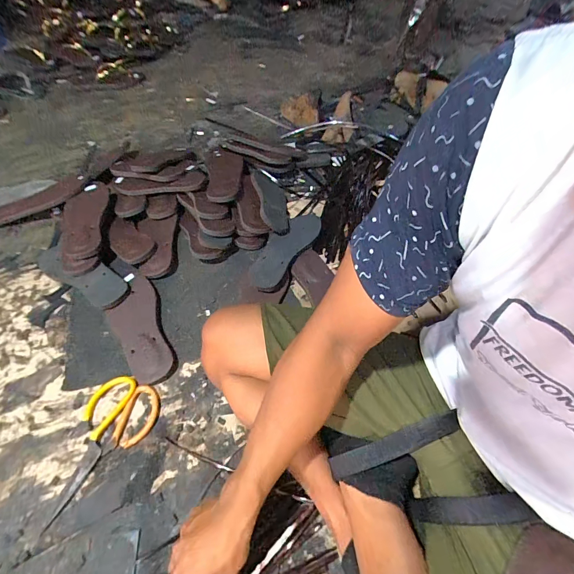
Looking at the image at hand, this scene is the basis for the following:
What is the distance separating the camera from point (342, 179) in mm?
852

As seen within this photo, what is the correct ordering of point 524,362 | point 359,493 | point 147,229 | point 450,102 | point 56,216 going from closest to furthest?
point 450,102 < point 524,362 < point 359,493 < point 147,229 < point 56,216

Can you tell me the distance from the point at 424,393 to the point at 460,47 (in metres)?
1.35

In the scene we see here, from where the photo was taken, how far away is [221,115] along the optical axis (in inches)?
42.96

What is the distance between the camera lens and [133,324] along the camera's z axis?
2.032ft

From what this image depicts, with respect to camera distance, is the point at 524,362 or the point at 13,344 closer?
the point at 524,362

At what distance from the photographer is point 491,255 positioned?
0.680 feet

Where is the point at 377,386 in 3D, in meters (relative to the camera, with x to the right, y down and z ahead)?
(0.114, 0.125, 0.418)

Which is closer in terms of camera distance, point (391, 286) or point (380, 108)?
point (391, 286)

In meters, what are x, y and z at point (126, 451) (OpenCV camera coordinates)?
(-0.246, 0.252, 0.508)

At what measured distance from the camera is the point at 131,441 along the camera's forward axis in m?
0.52

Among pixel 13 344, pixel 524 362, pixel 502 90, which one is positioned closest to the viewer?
pixel 502 90

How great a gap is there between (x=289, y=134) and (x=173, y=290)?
631 mm

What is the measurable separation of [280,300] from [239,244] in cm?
15.6

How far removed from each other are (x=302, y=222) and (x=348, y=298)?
50.5 cm

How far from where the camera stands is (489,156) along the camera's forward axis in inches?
7.44

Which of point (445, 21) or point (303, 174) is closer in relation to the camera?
point (303, 174)

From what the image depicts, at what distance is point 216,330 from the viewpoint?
1.569 ft

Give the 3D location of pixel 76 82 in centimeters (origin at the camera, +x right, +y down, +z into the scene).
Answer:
(-82.9, -80.6, 130.9)

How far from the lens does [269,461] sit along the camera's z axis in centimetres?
36.2

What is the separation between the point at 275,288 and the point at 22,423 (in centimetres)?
47.2

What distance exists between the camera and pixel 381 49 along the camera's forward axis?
1.24 metres

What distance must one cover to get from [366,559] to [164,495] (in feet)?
0.95
